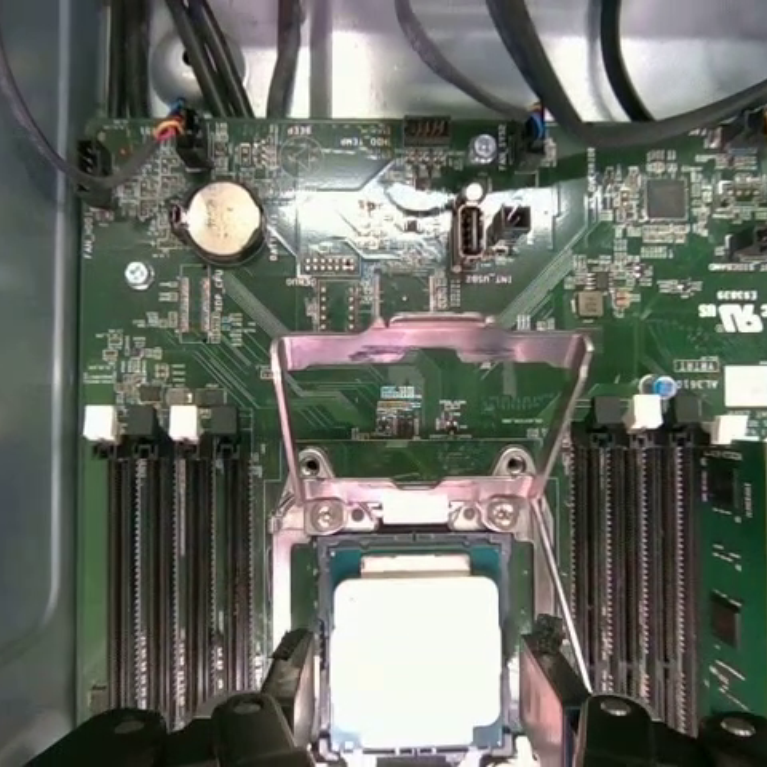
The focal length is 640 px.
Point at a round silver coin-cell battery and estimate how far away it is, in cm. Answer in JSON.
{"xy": [221, 218], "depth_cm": 16.8}
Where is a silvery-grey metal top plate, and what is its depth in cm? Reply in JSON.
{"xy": [414, 659], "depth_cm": 16.4}
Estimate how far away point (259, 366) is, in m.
0.173
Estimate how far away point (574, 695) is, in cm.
11.0
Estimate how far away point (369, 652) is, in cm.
16.4
